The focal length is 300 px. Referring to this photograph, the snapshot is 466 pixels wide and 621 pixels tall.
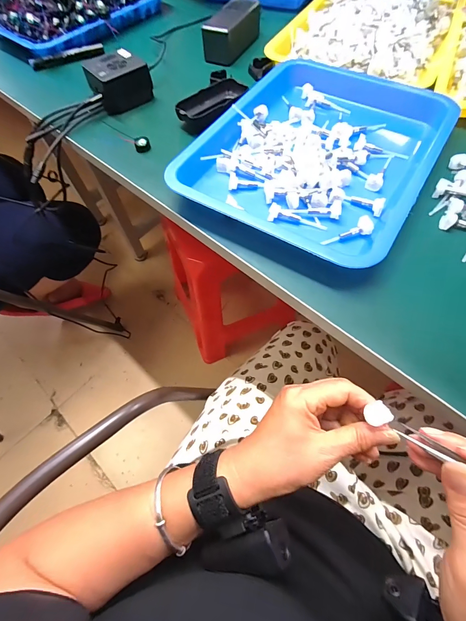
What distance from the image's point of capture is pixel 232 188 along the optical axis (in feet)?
1.214

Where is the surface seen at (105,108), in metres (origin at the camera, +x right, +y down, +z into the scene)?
(-0.199, -0.316, 0.472)

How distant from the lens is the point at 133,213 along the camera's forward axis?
3.702 feet

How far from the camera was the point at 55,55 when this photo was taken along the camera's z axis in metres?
0.556

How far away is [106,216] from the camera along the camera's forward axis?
4.659 ft

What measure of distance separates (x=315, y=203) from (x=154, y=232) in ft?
3.302

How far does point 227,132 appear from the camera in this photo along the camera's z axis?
16.00 inches

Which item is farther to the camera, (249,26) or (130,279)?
(130,279)

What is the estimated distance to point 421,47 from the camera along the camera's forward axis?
1.590 ft

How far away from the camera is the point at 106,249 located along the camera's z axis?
1402mm

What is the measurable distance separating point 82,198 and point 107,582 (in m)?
1.388

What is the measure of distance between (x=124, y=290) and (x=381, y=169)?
1146 millimetres

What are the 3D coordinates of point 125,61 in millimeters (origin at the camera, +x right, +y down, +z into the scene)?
(-162, -375, 455)

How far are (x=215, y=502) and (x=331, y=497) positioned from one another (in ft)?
0.829

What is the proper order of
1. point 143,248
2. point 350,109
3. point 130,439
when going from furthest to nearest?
point 143,248
point 130,439
point 350,109

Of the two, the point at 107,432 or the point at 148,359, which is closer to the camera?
the point at 107,432

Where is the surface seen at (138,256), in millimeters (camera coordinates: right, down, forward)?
(-402, -229, 1283)

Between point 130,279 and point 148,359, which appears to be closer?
point 148,359

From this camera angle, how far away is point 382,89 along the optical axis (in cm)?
43.7

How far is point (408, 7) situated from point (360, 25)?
0.118m

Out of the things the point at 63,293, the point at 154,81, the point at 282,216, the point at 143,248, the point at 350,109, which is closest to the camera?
the point at 282,216

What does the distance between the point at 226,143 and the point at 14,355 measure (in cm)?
120.2

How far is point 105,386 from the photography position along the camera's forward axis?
1060mm
